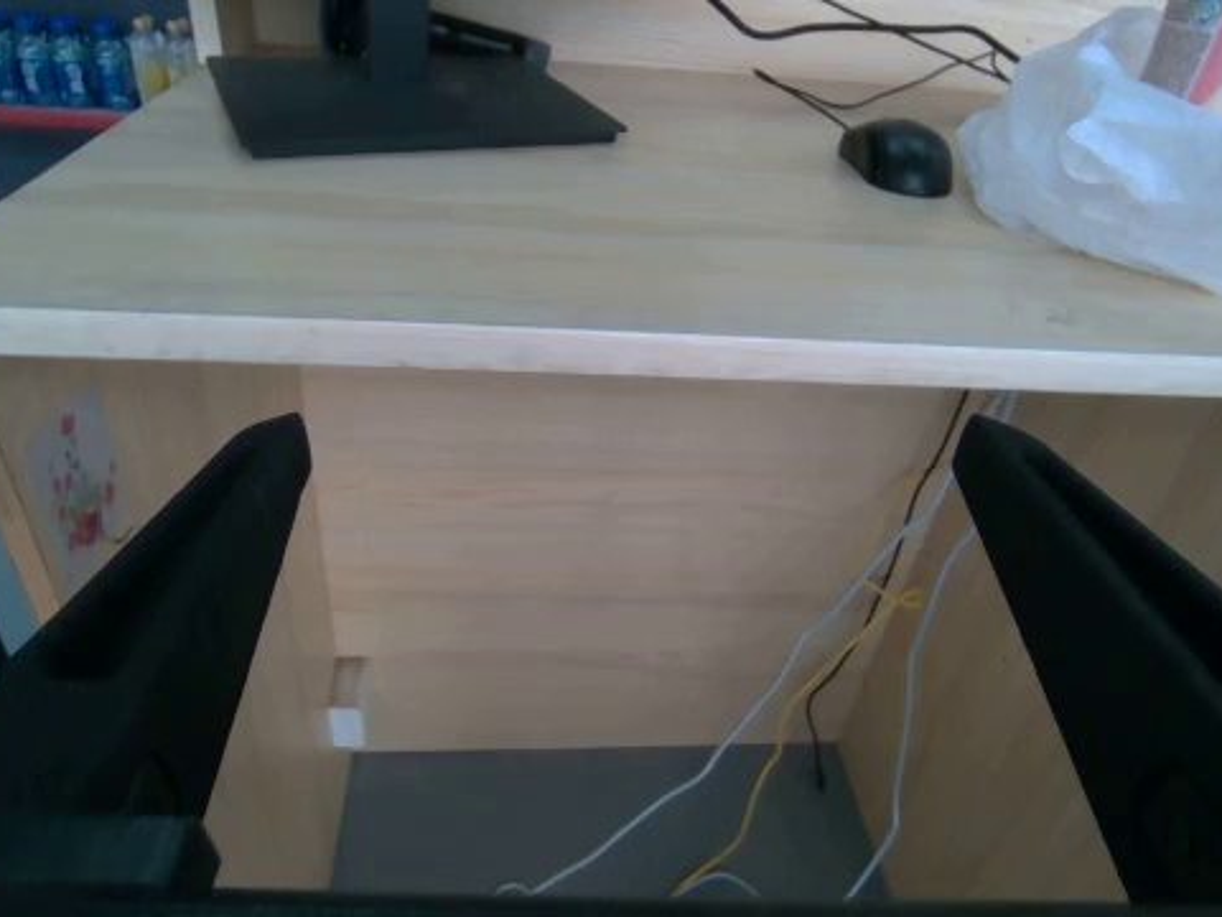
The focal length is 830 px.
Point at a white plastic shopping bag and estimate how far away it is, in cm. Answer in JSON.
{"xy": [1113, 169], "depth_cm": 36.7}
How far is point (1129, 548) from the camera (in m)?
0.101
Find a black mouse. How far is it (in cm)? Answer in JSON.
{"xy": [897, 151], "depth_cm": 48.9}
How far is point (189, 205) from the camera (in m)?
0.388
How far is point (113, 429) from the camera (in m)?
0.436
